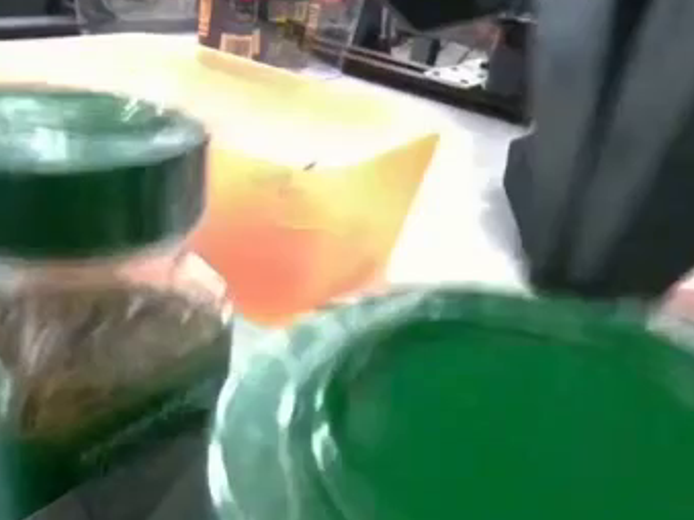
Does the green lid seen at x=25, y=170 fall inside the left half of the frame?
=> Yes.
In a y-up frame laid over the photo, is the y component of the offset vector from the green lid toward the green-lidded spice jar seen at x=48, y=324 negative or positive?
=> Negative.
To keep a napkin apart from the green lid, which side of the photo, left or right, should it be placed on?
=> Right.
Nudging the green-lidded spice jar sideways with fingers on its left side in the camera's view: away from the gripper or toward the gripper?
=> Toward the gripper.
